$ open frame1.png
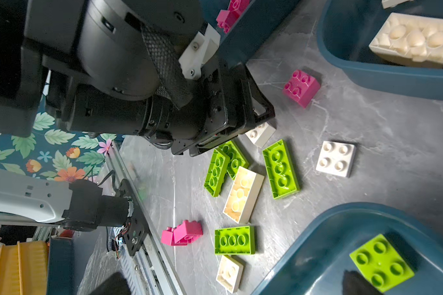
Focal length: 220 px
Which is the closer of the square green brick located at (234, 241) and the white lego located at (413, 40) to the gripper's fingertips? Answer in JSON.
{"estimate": "square green brick"}
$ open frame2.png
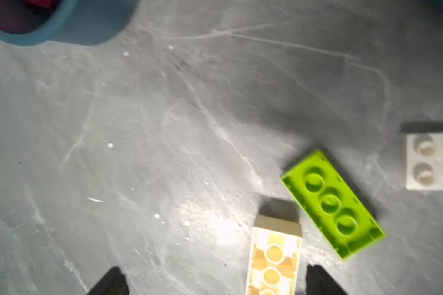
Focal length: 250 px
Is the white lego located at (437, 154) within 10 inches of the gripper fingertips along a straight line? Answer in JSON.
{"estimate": true}
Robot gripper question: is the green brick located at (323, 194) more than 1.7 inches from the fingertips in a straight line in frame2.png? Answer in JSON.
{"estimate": true}
